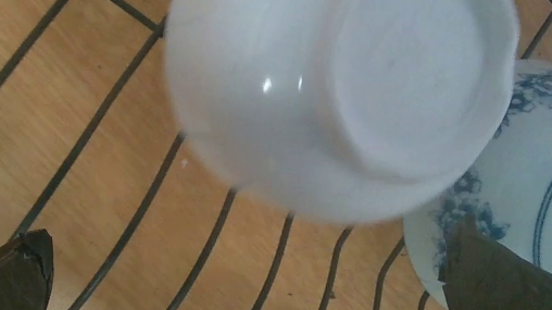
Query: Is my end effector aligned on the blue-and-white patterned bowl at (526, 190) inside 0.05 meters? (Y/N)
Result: N
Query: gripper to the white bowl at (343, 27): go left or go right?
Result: Right, no doubt.
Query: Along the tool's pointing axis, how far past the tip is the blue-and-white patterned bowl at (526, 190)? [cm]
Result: Still 4.8 centimeters.
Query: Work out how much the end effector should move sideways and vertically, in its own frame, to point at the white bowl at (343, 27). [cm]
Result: It's 2.2 centimeters to the right and 4.6 centimeters up in the gripper's frame.
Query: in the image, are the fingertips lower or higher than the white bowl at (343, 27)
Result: In the image, the fingertips appear lower than the white bowl at (343, 27).
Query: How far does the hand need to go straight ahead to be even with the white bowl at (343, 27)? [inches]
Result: About 0.9 inches.
